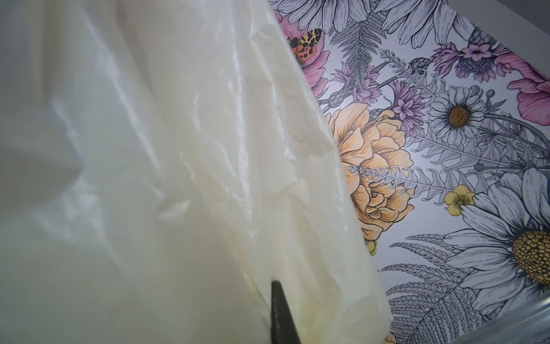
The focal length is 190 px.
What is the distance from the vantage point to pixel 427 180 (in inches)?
19.23

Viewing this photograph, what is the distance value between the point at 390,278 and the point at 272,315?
1.932ft

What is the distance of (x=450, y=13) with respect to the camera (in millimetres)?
467

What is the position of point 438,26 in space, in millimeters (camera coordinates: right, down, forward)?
(415, -360, 475)

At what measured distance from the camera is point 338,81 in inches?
21.82

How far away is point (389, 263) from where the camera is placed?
520 mm

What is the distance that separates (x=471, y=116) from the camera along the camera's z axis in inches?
18.03

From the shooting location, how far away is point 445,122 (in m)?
0.474

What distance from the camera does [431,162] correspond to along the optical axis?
48.5 centimetres

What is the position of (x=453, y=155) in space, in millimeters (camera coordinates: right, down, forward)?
(449, -61, 471)

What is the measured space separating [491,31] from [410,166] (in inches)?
12.70

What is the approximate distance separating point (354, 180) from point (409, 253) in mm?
223

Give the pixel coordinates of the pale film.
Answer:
(148, 179)

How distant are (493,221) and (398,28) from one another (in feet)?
1.630

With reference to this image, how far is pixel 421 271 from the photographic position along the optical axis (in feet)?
1.626
